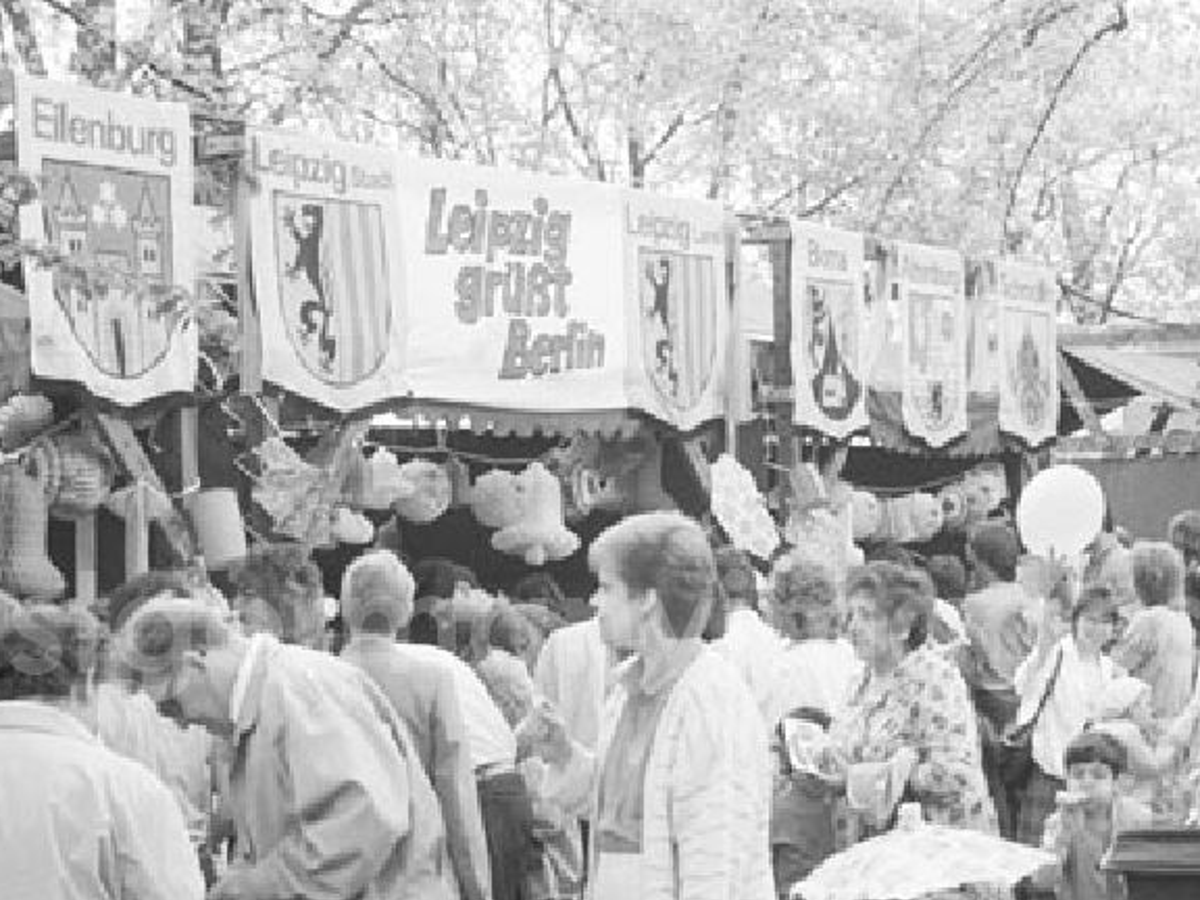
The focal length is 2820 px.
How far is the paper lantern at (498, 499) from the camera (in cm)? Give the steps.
Edge pixels: (496, 468), (496, 530)
Physical span: about 30.3 cm
Span in pixels = 530 - 468 = 62 px
Depth = focal length * physical span / span in pixels = 2820 * 30.3 / 62 = 1378.2 cm
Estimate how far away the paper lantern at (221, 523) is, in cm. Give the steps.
Edge pixels: (207, 488), (227, 566)
Physical span: about 30.2 cm
Span in pixels = sqrt((227 - 207)^2 + (566 - 488)^2) = 81 px
Depth = focal length * physical span / span in pixels = 2820 * 30.2 / 81 = 1051.4 cm
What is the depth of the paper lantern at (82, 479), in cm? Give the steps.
Edge pixels: (78, 442), (78, 518)
Physical span: about 27.7 cm
Span in pixels = 518 - 442 = 76 px
Depth = focal length * physical span / span in pixels = 2820 * 27.7 / 76 = 1027.8 cm
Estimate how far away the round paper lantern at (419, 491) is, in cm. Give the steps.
Edge pixels: (423, 460), (423, 524)
Physical span: about 30.6 cm
Span in pixels = 524 - 460 = 64 px
Depth = focal length * physical span / span in pixels = 2820 * 30.6 / 64 = 1348.3 cm
